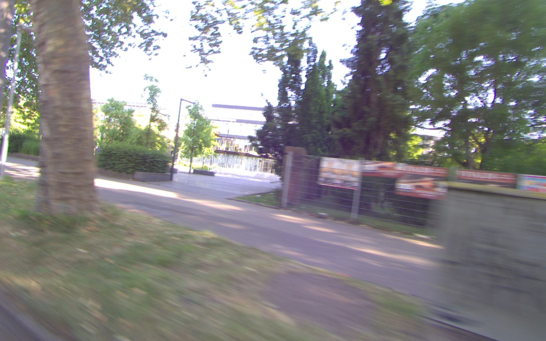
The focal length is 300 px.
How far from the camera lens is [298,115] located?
666 inches

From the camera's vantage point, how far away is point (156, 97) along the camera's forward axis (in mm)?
26074

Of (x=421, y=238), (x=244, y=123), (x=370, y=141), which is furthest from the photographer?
(x=244, y=123)

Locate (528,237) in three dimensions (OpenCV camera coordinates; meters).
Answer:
(1.97, 0.49, 2.28)

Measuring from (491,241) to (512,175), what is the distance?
7865mm

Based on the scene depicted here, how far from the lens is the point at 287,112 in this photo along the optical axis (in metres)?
17.0

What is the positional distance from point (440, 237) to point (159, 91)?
89.1 ft

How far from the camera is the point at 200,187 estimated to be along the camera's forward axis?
16.0m

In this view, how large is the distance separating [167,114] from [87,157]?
74.0 feet

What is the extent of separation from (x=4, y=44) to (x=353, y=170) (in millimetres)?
10944

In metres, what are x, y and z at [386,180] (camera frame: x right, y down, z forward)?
(4.12, 0.34, 10.87)

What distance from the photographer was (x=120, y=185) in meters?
12.2

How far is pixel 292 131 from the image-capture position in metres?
18.8

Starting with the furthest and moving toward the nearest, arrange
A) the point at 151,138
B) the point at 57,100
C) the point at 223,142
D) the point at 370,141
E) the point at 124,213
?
the point at 223,142 > the point at 151,138 > the point at 370,141 > the point at 124,213 > the point at 57,100

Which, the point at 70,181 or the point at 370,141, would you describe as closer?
the point at 70,181

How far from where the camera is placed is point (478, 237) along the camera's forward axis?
2436 millimetres

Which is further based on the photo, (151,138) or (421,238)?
(151,138)

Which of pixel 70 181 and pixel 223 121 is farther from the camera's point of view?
pixel 223 121

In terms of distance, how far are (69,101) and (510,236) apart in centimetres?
555

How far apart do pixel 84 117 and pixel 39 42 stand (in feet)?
3.66

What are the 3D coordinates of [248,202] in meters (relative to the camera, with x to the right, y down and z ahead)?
(-0.93, 1.17, 11.53)

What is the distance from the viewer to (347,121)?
46.4 feet

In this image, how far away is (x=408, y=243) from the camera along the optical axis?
717 centimetres
